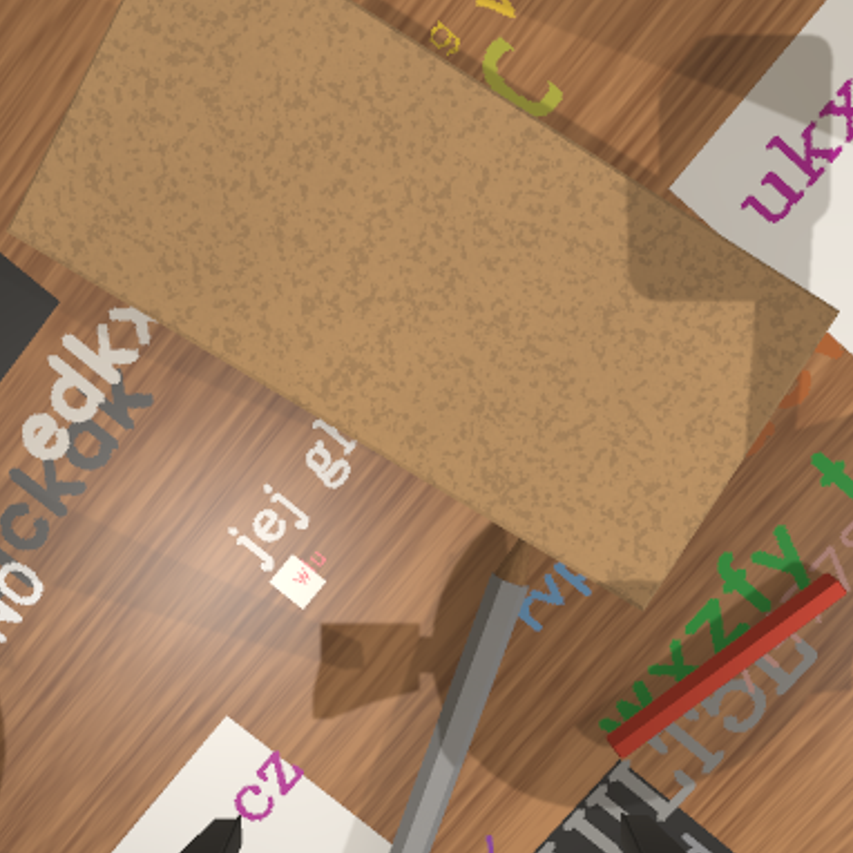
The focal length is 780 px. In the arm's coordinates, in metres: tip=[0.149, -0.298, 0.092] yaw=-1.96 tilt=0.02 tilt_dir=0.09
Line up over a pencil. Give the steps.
Pencil: pixel (449, 742)
Going straight down, the gripper lands at: (432, 748)
Offset right in the picture ≈ 0.005 m
Offset up in the picture ≈ 0.003 m
Picture right, in the arm's axes = (cos(yaw), sin(yaw)) = (cos(-1.96), sin(-1.96)) = (-0.379, -0.925)
Picture up, in the arm's axes = (-sin(yaw), cos(yaw)) = (0.925, -0.379)
Move = offset right × picture right + offset up × picture up = 0.005 × (-0.379, -0.925) + 0.003 × (0.925, -0.379) = (0.001, -0.006) m
New position = tip + move = (0.149, -0.298) + (0.001, -0.006) = (0.150, -0.304) m
Length of the move = √(0.001² + (-0.006)²) = 0.006 m
Lined up before moving (within 0.02 m)? 0.006 < 0.02, so yes
